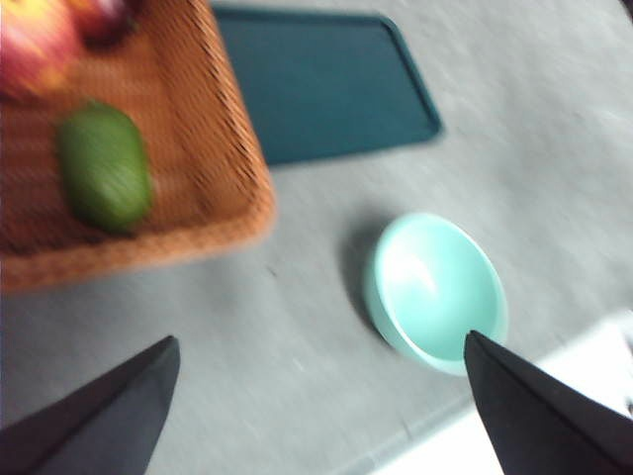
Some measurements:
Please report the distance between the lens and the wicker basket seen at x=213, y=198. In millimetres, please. It's 332 millimetres away.
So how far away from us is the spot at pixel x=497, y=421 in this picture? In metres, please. 0.10 metres, roughly.
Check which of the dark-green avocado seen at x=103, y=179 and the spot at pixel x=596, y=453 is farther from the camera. I'd go with the dark-green avocado seen at x=103, y=179.
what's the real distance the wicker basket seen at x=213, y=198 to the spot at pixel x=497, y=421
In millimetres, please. It comes to 269 millimetres.
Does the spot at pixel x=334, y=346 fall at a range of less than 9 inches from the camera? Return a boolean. false
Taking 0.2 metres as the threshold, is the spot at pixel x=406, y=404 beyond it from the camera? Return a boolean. true
